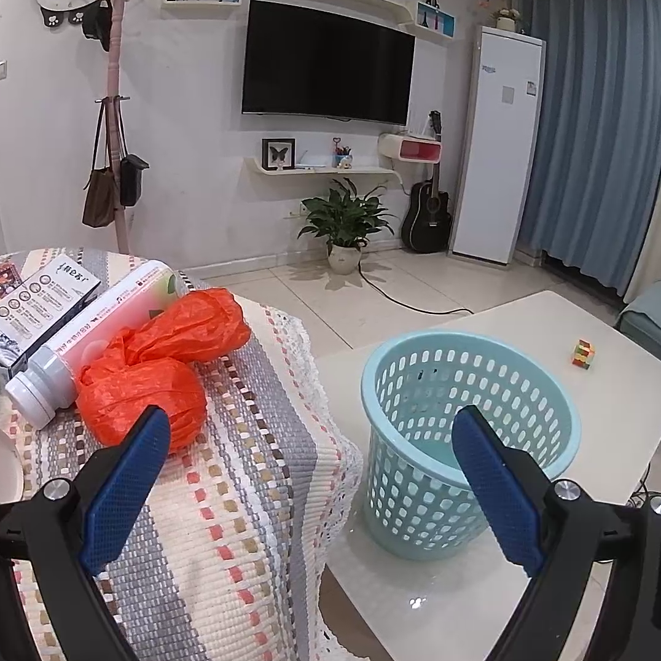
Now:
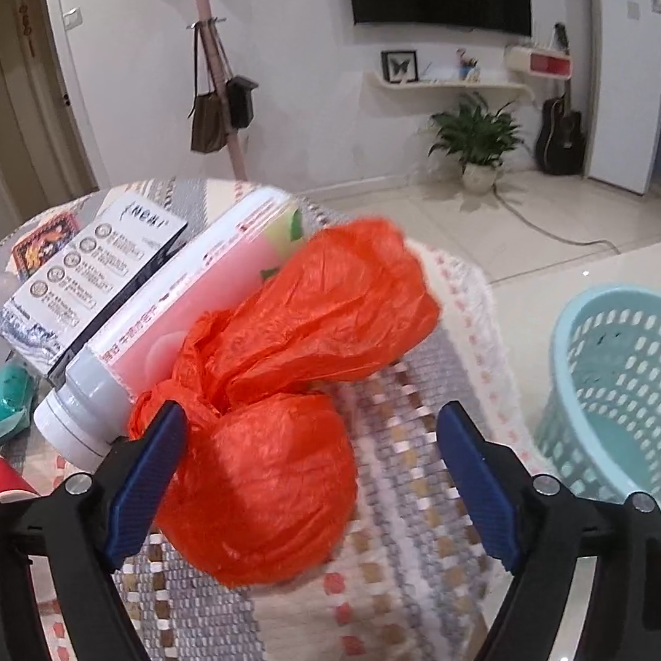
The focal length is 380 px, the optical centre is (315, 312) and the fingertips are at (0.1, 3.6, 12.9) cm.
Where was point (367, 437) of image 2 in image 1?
[210, 400]
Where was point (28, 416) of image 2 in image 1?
out of view
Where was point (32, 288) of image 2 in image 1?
out of view
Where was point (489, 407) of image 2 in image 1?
[296, 399]
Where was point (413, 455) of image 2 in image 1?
[237, 411]
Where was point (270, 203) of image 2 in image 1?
[156, 270]
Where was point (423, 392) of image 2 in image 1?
[245, 381]
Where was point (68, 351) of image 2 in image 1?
[25, 353]
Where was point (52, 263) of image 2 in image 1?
[11, 296]
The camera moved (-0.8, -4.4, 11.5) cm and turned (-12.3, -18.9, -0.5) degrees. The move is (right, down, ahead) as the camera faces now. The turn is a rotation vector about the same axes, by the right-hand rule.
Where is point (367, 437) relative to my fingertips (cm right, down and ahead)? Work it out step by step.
Match in image 1: (210, 400)
Lens distortion: small
Without the rotation = (210, 400) rotated by (12.3, 18.9, 0.5) degrees = (339, 314)
Parallax in y = 314 − 437 = -123 px
Pixels from centre = 314 − 312 = 2 px
Depth = (focal length × move down − pixels from centre × move ahead) ÷ parallax = (380 × (-4.4) − 2 × 11.5) ÷ (-123) = (-1672 − 23) ÷ (-123) = -1695 ÷ (-123) = 13.8 cm
Right of the camera ≈ 1.9 cm
Down from the camera ≈ 4.7 cm
From the fingertips = (right, down, depth) − fingertips = (1.9, 4.7, 13.8) − (0.1, 3.6, 12.9) = (1.8, 1.1, 0.9) cm
If I closed now, would that point be between the fingertips? maybe
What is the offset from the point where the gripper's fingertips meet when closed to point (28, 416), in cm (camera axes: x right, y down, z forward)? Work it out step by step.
Match in image 1: out of view, so can't triangulate
Estimated depth ≈ 15.8 cm
Right of the camera ≈ -15.8 cm
Down from the camera ≈ 5.7 cm
From the fingertips = (right, down, depth) − fingertips = (-15.8, 5.7, 15.8) − (0.1, 3.6, 12.9) = (-15.9, 2.1, 2.9) cm
If I closed now, would that point be between the fingertips? no
